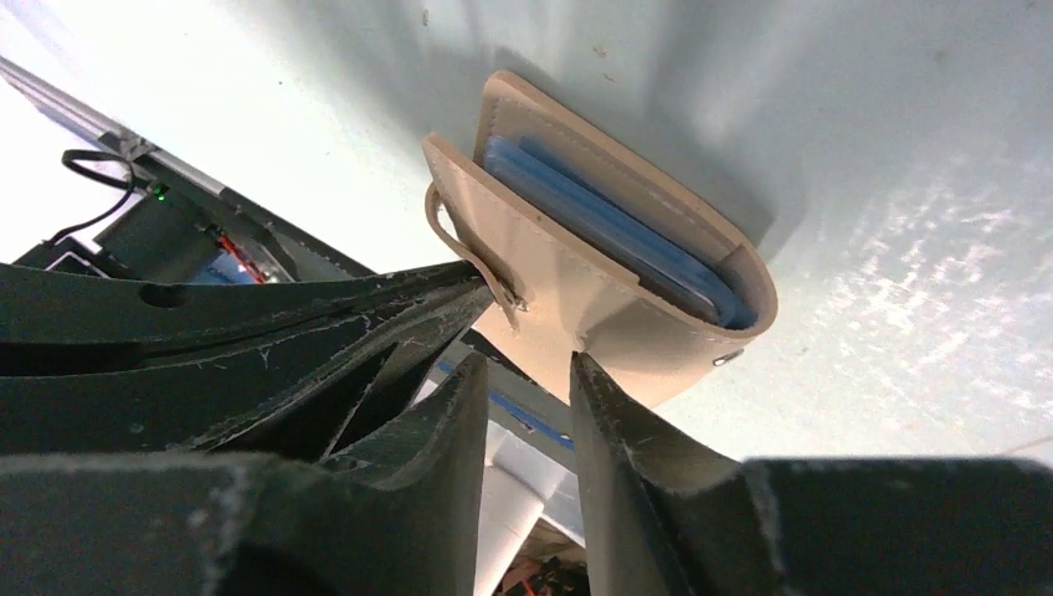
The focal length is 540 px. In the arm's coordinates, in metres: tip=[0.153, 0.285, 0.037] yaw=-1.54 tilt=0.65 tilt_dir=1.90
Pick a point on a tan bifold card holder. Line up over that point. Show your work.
Tan bifold card holder: at (575, 307)
Spot straight below the gripper: (548, 337)
Offset right in the picture ≈ 0.007 m
Offset up in the picture ≈ 0.027 m
Picture right, in the arm's axes = (cos(yaw), sin(yaw)) = (cos(-1.54), sin(-1.54)) = (0.031, -1.000)
Picture up, in the arm's axes = (-sin(yaw), cos(yaw)) = (1.000, 0.031)
Move = offset right × picture right + offset up × picture up = 0.007 × (0.031, -1.000) + 0.027 × (1.000, 0.031) = (0.027, -0.006) m
Goal = tip + move = (0.153, 0.285) + (0.027, -0.006) = (0.180, 0.279) m
Length of the move = √(0.027² + (-0.006)²) = 0.028 m
Lined up already (within 0.02 m)? 0.028 ≥ 0.02, so no
